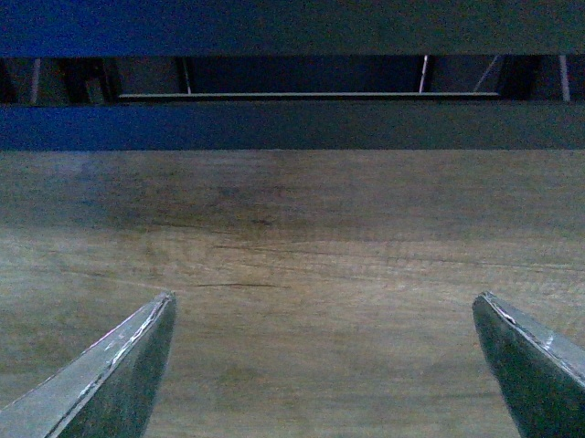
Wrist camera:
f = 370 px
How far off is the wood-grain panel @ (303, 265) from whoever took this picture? about 10.5 inches
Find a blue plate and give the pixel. I don't see the blue plate anywhere in the frame.
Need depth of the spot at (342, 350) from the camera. about 12.2 inches
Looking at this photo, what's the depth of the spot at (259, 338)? about 11.9 inches
